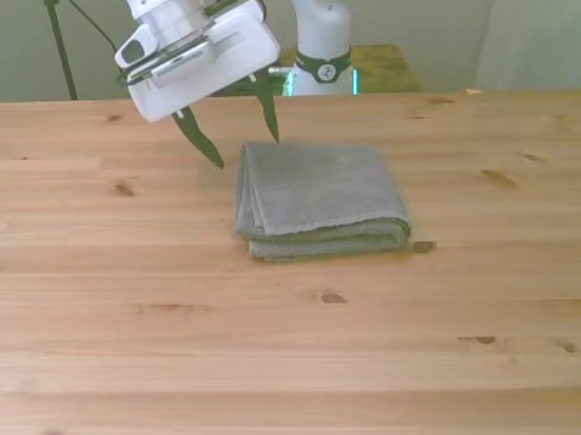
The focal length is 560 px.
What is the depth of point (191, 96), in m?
0.727
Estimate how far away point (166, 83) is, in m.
0.724
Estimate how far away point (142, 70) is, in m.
0.713
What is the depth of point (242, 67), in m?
0.705
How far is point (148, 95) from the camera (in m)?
0.733
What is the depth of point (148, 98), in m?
0.734
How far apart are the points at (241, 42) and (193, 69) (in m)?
0.070
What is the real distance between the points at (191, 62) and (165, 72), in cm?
3.7
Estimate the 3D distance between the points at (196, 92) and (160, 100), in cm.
4.9
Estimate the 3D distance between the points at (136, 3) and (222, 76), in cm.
13.6
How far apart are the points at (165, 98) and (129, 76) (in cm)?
5.3
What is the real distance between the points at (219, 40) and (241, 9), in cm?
4.7
